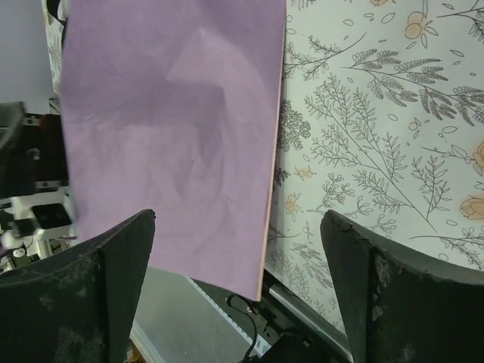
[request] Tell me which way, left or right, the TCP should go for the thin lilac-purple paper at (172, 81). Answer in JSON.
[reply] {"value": "left"}
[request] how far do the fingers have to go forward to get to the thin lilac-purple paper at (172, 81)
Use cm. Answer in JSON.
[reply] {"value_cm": 22.5}
